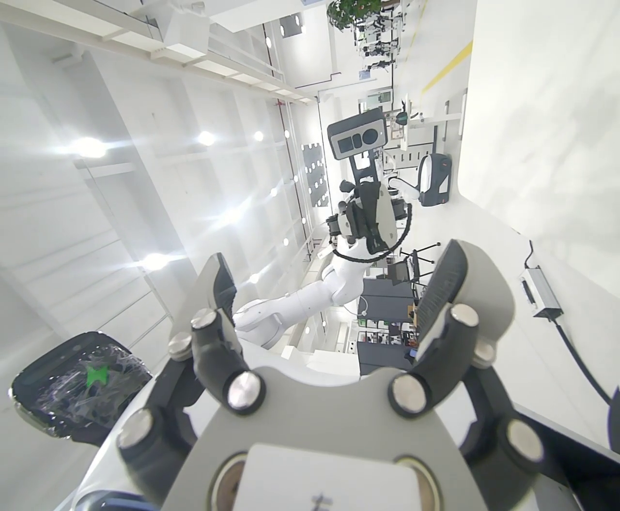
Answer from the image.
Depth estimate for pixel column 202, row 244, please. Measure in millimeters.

4188

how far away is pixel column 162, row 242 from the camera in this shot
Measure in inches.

141.2

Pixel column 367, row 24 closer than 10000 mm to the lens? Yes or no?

yes

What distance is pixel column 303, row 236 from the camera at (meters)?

8.078

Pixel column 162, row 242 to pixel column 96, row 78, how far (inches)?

91.6

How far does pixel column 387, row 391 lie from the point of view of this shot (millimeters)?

64

